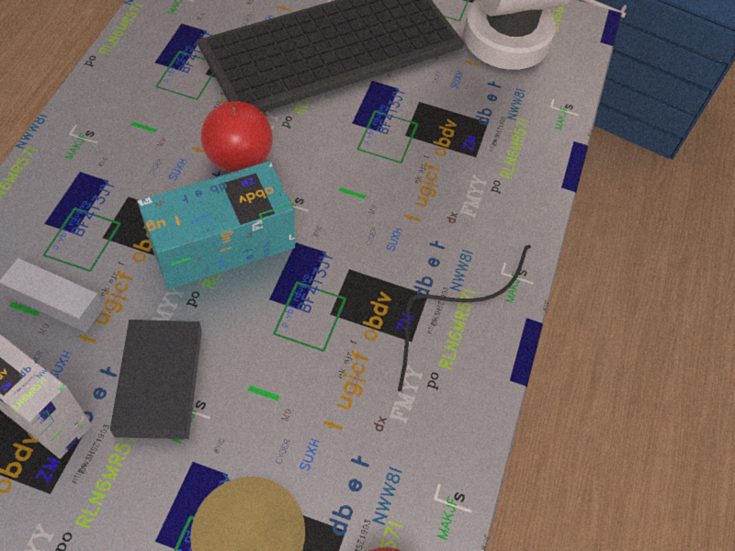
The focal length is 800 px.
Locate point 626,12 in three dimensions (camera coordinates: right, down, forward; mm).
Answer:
(600, -611, 1851)

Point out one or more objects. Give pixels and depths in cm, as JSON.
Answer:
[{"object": "box", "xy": [219, 224], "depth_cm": 76.1}, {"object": "block", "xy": [51, 294], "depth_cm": 75.5}]

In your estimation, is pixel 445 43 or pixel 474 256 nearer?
pixel 474 256

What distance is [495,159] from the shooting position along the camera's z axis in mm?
917

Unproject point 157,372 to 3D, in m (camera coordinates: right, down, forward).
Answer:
(-0.192, 0.089, 0.731)

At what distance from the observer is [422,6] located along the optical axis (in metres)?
1.015

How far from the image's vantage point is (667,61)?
74.54 inches

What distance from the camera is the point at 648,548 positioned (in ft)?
5.232

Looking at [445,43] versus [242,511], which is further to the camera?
[445,43]

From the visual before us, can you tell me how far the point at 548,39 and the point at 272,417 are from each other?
0.574 metres

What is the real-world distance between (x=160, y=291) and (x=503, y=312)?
34.7 cm

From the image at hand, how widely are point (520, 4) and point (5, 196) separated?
1.992 feet

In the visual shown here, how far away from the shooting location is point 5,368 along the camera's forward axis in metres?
0.647

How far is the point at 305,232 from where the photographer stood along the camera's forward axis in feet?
2.779

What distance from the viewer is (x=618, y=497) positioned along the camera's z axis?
1.644 metres

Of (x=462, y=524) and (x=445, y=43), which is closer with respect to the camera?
(x=462, y=524)

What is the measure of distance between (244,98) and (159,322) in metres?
0.299

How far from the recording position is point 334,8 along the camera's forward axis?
100.2cm
